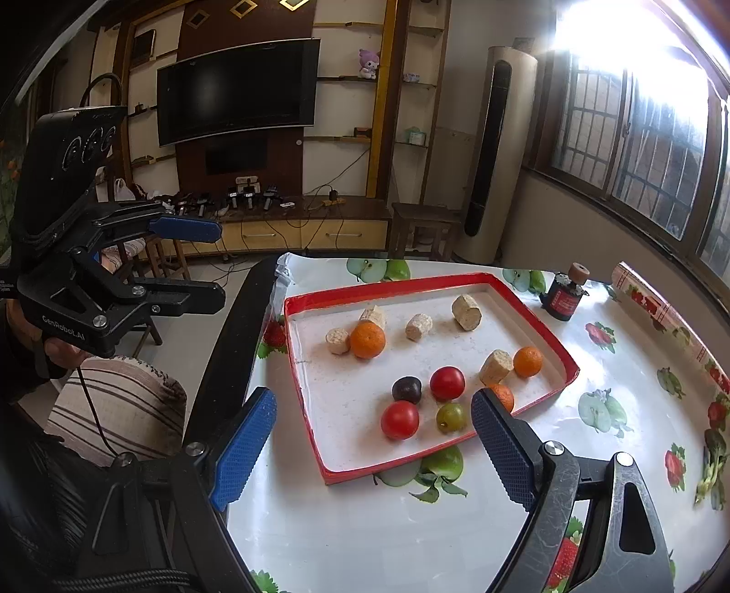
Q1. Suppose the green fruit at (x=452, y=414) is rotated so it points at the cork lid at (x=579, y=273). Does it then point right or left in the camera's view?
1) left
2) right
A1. 2

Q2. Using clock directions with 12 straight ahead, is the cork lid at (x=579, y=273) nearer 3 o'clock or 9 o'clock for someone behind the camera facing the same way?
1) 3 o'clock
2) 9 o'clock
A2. 1

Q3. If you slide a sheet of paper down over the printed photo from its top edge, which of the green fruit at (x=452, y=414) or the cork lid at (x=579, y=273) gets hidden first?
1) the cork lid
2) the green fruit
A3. 1

